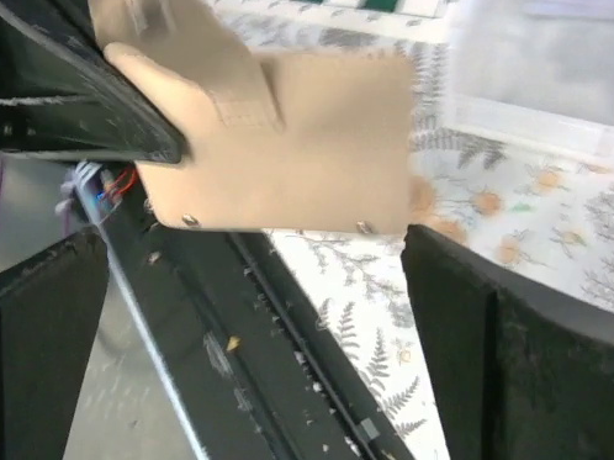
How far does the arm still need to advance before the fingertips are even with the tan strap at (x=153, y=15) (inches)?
2.5 inches
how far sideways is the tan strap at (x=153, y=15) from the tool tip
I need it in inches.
left: 1.3 inches
